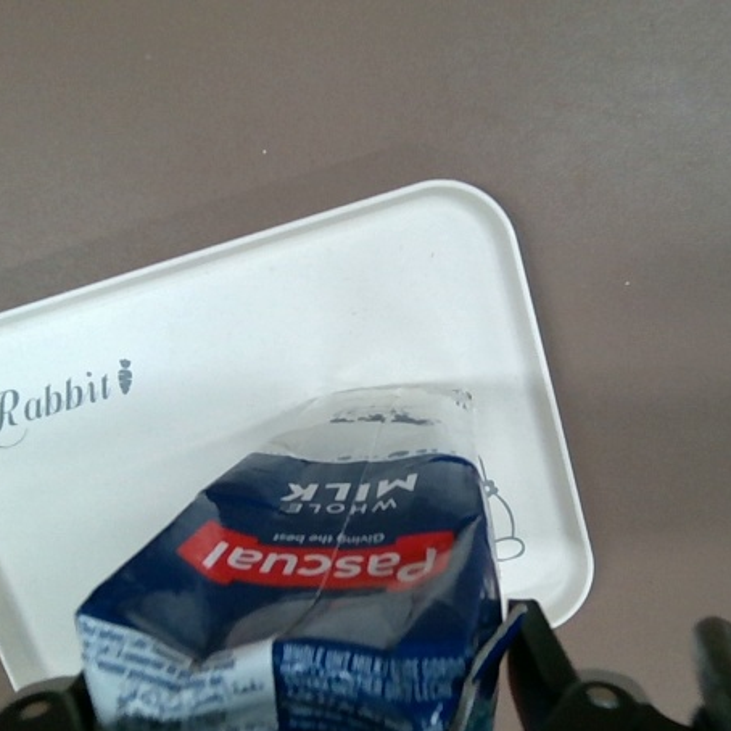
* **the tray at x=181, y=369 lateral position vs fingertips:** Left 7.9 centimeters.
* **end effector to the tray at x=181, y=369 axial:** 13.2 centimeters.
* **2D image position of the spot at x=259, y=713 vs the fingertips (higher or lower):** Lower.
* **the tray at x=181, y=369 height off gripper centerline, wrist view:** Up 5.4 centimeters.
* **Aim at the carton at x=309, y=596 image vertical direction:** Up.
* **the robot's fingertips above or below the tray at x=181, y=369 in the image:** Below.
